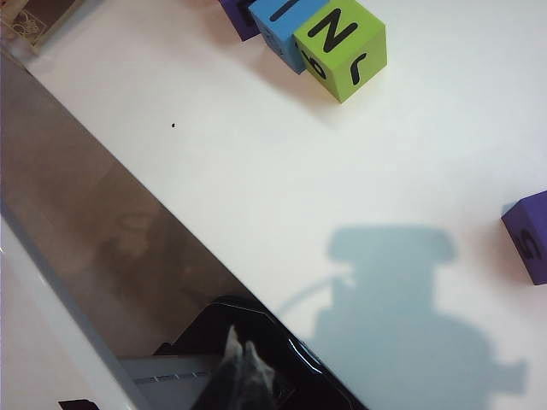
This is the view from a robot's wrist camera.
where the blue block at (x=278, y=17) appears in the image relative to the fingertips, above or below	above
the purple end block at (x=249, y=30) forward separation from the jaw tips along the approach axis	337 mm
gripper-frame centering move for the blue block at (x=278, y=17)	3 mm to the right and 46 mm up
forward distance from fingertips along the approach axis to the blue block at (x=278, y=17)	283 mm
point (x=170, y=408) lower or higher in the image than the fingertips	lower
